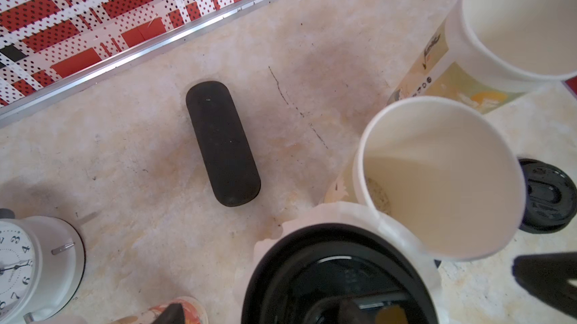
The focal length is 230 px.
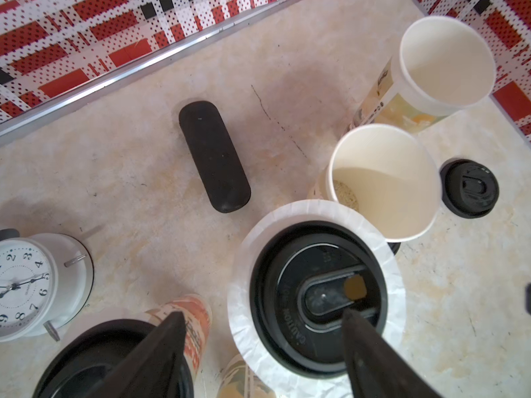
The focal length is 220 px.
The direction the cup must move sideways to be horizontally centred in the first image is left.
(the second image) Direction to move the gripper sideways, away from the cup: left.
